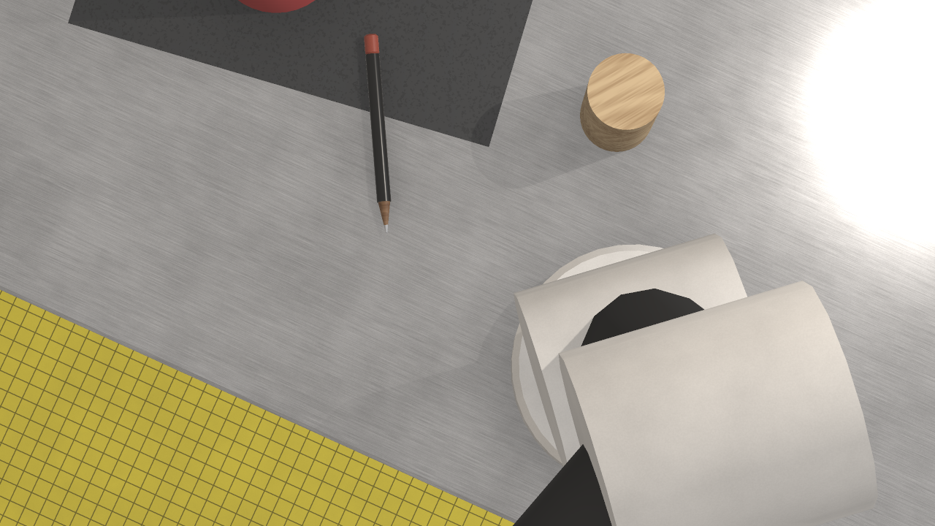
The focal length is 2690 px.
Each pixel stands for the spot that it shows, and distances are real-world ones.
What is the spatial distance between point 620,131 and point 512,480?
8.57 inches

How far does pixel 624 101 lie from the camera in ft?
4.89

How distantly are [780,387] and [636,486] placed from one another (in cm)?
7.5

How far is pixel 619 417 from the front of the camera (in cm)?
115.1

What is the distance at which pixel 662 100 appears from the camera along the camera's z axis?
149.2 cm

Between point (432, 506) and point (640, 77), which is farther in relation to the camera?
point (432, 506)

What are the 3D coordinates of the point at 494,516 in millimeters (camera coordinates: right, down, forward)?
(22, 213, 2257)

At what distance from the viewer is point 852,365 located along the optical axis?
1567 millimetres

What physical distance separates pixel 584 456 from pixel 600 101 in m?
0.34

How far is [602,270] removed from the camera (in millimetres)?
1447

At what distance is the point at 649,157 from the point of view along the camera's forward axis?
157.8 centimetres

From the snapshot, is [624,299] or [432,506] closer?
[624,299]

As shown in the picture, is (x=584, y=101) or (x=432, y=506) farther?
(x=432, y=506)

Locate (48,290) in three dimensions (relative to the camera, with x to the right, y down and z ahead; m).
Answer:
(-0.245, 0.016, 1.569)

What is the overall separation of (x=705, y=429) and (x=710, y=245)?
0.987 ft

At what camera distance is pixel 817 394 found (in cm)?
115.0

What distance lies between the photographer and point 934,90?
5.193ft
